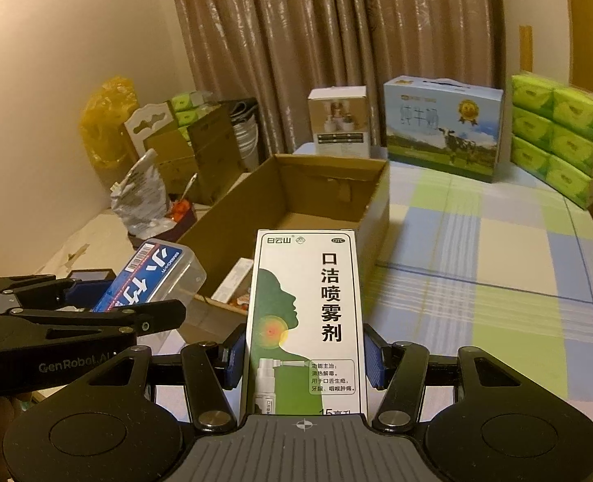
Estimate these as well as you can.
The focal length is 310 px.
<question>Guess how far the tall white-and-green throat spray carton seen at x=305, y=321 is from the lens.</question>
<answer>About 12.3 centimeters.</answer>
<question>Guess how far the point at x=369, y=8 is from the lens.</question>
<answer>About 115.3 centimeters.</answer>
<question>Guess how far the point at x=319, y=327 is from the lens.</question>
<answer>About 12.1 centimeters.</answer>
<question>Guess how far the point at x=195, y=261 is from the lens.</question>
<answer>About 19.3 centimeters.</answer>
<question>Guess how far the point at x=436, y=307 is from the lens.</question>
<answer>About 38.3 centimeters.</answer>
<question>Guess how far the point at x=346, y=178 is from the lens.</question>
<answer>About 50.7 centimeters.</answer>
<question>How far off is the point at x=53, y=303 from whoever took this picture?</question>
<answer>About 15.0 centimeters.</answer>
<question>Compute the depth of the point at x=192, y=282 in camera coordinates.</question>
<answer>About 19.0 centimeters.</answer>
